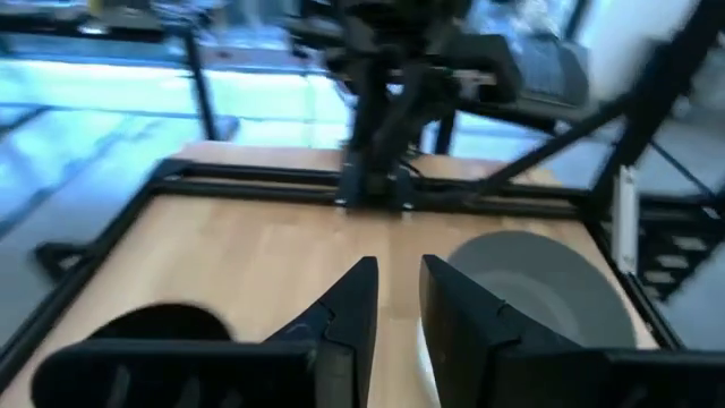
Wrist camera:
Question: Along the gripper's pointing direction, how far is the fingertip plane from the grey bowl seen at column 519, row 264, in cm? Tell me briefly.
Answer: 22.0 centimetres more.

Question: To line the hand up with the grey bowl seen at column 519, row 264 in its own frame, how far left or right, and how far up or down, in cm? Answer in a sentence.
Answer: Move the gripper 13.9 centimetres right and 11.8 centimetres down.

